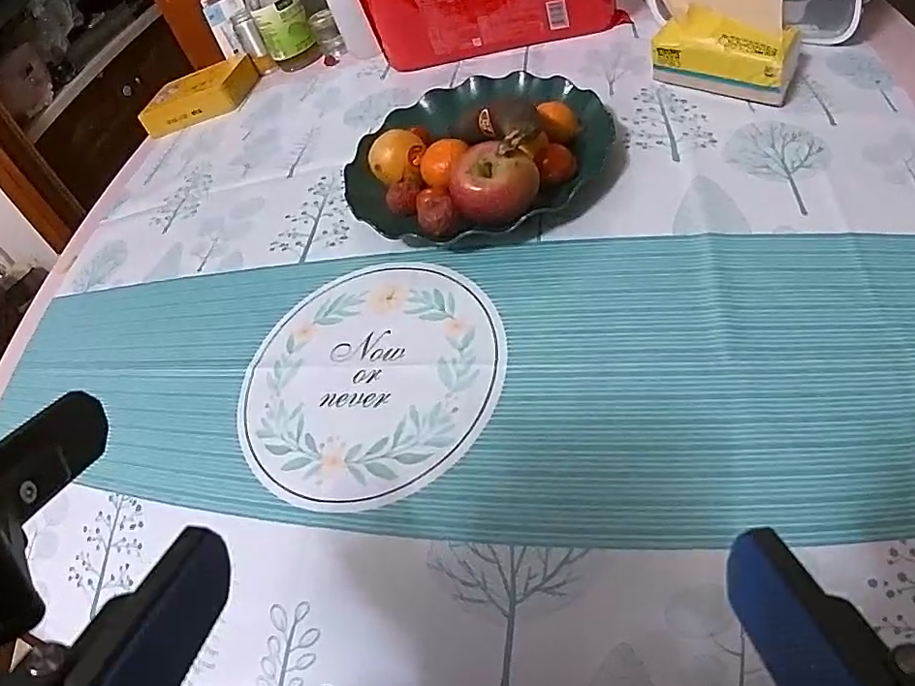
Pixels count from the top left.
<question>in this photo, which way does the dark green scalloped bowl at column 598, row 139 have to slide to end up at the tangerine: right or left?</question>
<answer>left</answer>
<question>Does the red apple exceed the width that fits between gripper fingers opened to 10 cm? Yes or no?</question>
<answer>no</answer>
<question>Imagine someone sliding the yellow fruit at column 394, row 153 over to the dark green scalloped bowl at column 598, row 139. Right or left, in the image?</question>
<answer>right</answer>
